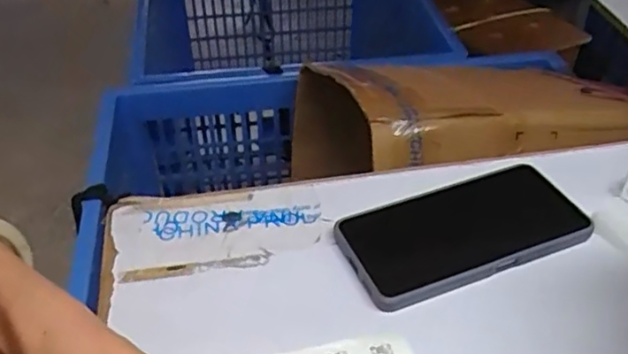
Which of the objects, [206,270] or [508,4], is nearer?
[206,270]

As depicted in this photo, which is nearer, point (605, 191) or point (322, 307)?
point (322, 307)

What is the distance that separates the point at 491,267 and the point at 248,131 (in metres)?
0.82

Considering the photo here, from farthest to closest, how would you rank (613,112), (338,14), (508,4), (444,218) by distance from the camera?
(338,14)
(508,4)
(613,112)
(444,218)

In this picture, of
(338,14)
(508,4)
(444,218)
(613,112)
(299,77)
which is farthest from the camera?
(338,14)

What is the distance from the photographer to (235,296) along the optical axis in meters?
0.40

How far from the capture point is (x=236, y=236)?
1.406ft

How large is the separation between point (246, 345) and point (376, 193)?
0.15 meters

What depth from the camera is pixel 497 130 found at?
29.21 inches

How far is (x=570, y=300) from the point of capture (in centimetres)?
39.6

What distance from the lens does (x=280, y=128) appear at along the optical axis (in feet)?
3.83

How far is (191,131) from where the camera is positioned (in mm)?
1149

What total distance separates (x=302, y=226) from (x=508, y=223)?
141 mm

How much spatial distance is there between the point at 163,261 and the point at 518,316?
0.23 metres

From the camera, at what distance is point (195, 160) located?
1185mm

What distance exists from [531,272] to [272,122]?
31.55 inches

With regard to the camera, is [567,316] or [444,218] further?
[444,218]

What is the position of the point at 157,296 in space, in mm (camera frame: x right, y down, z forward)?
(-100, 76, 398)

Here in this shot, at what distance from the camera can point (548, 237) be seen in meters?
0.41

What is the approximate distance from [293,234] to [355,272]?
5.6 cm

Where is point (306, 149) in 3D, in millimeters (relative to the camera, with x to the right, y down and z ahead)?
(-14, -52, 1162)

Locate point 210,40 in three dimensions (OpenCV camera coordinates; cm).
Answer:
(-31.3, -41.2, 187.1)

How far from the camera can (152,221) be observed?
0.44 m
